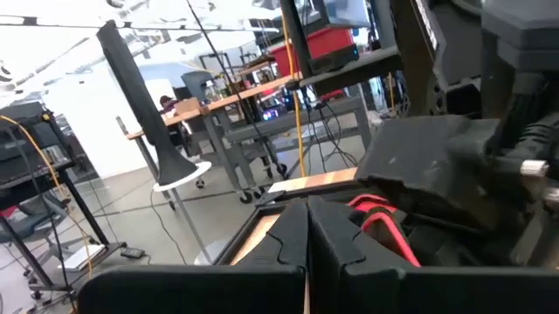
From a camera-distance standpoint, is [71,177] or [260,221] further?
[71,177]

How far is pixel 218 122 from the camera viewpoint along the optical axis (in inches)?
102.24

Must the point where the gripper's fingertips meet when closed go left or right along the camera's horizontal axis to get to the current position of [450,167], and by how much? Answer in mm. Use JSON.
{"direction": "right", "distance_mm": 49}

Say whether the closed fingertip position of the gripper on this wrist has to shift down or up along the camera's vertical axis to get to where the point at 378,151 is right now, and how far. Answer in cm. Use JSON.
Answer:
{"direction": "up", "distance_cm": 2.3}

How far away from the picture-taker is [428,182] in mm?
101

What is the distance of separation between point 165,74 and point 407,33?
5.263 metres

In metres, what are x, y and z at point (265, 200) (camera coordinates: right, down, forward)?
(-0.040, 0.097, 0.678)

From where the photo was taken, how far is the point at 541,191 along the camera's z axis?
0.327 feet

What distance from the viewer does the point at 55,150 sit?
83.36 inches

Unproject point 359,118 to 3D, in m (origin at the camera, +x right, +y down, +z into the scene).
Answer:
(0.571, -0.306, 2.079)

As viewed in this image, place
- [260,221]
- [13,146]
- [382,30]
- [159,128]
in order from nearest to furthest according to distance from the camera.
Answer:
[260,221] < [382,30] < [159,128] < [13,146]

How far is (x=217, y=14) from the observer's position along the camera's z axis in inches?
196.17

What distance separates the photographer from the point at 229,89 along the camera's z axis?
243.0 cm

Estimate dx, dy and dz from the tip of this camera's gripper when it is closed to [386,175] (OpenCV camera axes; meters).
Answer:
(0.033, -0.013, 0.006)

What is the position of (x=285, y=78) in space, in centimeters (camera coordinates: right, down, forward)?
(2.5, -58.6, 202.4)

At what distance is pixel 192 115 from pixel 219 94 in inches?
11.55

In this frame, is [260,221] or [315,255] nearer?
[315,255]

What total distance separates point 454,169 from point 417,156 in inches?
0.57

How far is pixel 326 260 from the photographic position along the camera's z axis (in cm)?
7.5

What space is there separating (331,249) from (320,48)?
5.998ft

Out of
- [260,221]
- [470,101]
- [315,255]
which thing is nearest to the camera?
[315,255]

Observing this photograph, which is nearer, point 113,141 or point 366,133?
point 366,133

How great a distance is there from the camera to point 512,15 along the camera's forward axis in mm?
115

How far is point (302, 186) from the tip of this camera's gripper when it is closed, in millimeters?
596

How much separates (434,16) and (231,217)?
245.5cm

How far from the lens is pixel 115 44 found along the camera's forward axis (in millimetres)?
1592

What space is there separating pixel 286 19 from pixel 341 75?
0.895ft
